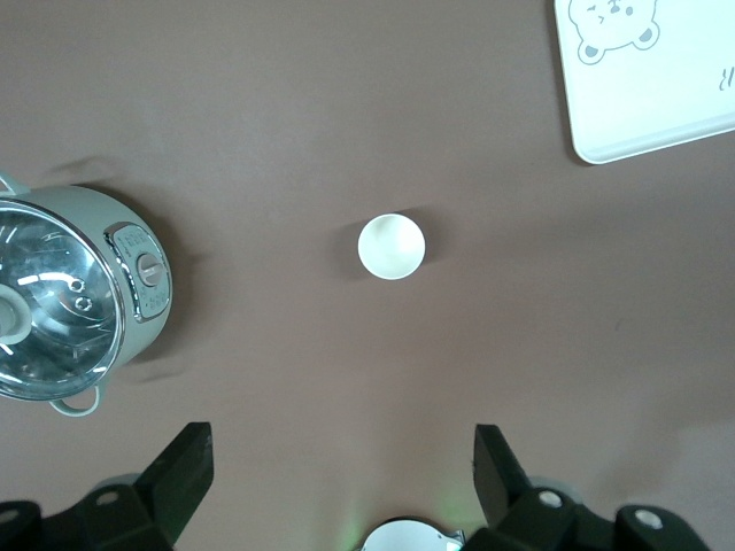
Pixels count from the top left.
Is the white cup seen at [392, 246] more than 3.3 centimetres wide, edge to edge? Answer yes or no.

Yes.

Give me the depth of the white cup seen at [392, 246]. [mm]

572 millimetres.

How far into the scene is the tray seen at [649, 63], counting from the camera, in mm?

523 millimetres.

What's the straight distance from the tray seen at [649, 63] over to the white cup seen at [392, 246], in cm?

37.4 centimetres.

